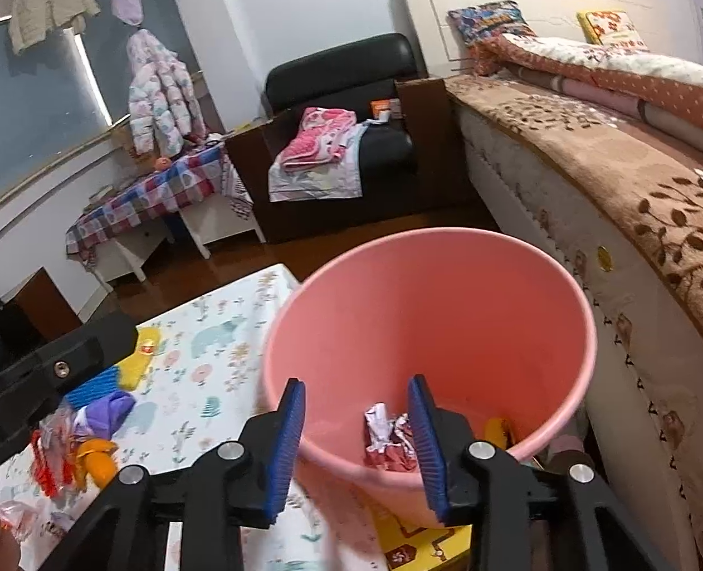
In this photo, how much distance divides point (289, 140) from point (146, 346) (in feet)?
4.58

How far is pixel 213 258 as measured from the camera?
170.4 centimetres

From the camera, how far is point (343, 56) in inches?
58.36

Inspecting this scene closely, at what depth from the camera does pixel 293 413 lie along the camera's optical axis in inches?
3.85

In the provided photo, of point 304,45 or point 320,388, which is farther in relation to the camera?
point 304,45

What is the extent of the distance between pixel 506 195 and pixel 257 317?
78.3 centimetres

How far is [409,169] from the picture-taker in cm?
126.7

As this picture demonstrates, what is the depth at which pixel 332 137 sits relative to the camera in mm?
1221

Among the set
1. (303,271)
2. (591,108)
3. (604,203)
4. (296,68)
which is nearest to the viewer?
(604,203)

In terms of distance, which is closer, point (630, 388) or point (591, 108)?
point (630, 388)

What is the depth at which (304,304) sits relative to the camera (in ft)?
0.91

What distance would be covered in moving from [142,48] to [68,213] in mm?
1118

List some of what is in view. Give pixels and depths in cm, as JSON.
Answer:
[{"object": "yellow wrapper", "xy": [497, 428], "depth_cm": 33.2}, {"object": "pink bucket", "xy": [426, 310], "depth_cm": 32.9}]

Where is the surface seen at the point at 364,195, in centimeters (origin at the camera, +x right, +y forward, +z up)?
(5.0, 134.9, 36.0)

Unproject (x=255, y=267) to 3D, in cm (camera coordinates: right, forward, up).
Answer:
(-42.1, 147.6, 8.0)

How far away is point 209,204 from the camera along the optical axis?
1516 millimetres

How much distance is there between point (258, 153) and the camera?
4.243 ft

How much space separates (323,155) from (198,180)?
0.61 m
